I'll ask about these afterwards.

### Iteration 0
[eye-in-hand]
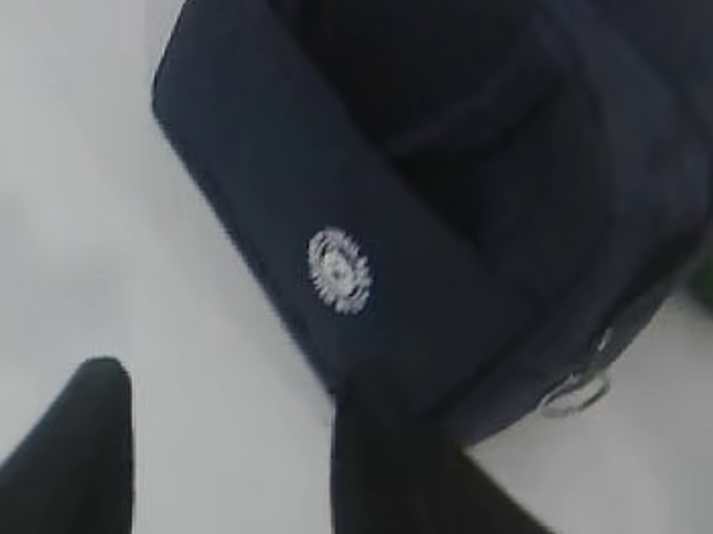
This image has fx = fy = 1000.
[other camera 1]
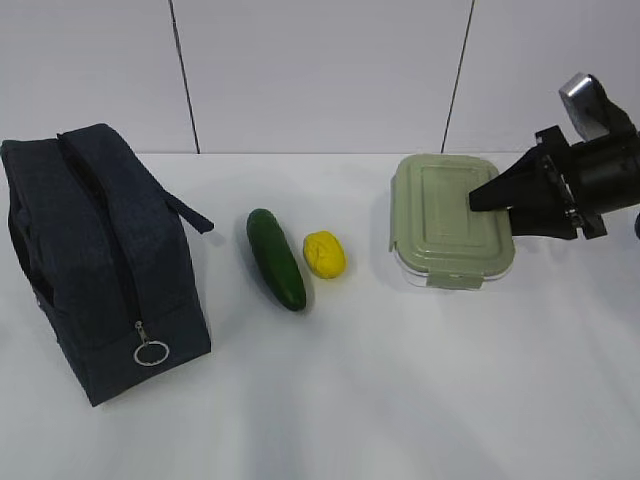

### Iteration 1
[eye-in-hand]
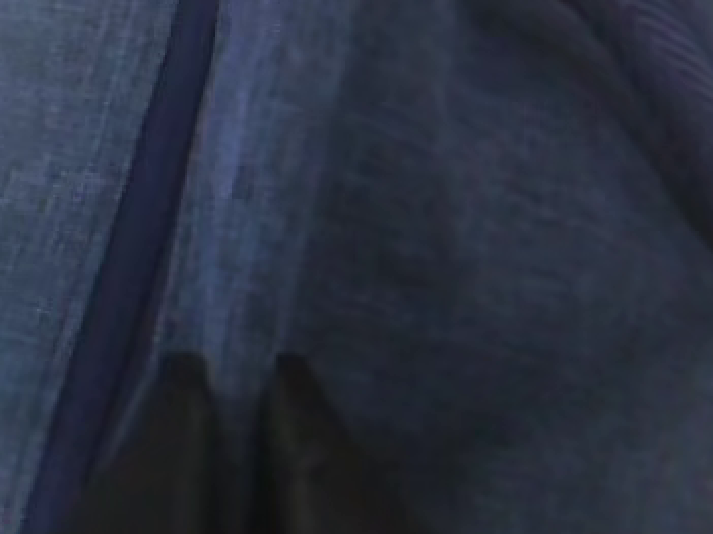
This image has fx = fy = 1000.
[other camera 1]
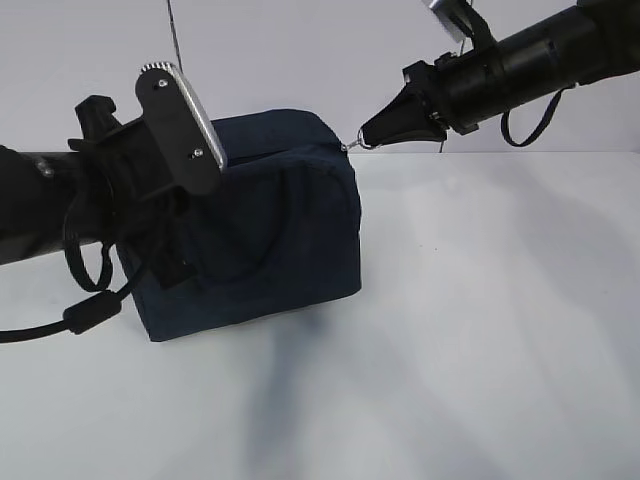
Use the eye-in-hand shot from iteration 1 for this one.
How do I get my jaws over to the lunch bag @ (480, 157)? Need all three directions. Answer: right 1.2 inches, up 1.2 inches, forward 0.8 inches
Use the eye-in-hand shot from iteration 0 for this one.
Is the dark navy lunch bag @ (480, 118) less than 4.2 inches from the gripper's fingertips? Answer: no
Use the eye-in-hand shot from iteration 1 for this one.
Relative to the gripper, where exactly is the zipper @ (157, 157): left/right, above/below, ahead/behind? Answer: left 0.4 inches, up 1.4 inches, forward 0.2 inches
